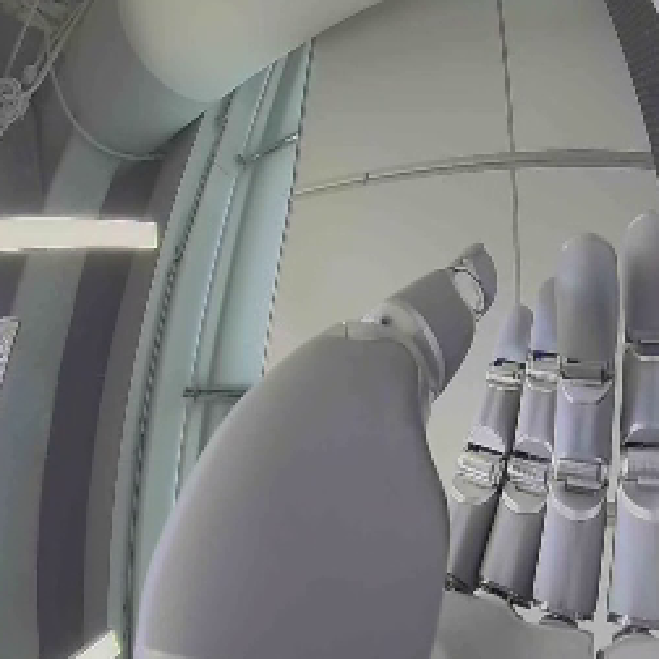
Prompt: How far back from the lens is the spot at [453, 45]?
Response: 1.31 meters

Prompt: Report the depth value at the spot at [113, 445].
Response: 1.65 meters

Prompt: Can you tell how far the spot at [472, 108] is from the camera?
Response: 1.19 meters

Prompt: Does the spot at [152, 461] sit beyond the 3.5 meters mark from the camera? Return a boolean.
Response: false

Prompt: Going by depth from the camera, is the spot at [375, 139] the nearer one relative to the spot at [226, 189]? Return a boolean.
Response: true

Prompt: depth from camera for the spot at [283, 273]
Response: 1.45 meters

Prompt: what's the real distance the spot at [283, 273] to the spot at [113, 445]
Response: 1.14 meters

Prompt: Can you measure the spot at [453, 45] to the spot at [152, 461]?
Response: 2.11 meters

